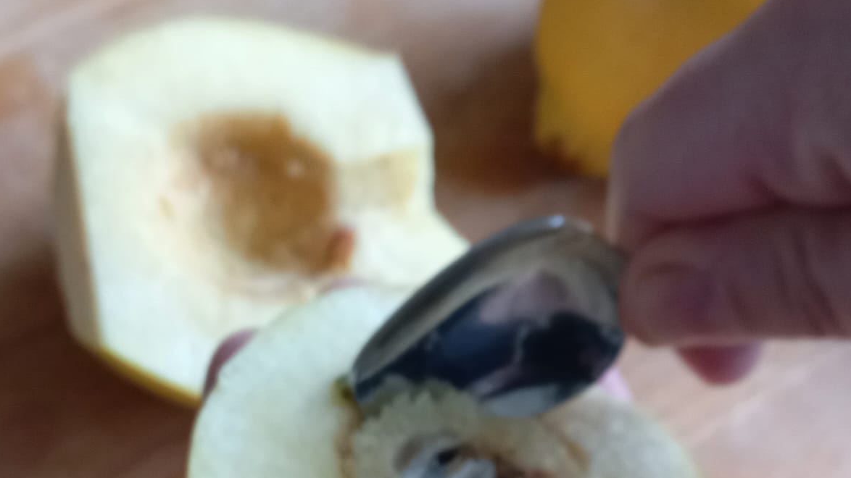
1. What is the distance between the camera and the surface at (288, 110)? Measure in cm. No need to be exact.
37
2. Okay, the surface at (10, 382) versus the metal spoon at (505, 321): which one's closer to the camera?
metal spoon at (505, 321)
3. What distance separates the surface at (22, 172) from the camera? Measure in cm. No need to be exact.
38
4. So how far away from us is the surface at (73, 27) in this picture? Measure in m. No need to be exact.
0.39
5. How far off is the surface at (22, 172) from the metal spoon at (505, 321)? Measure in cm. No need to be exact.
13
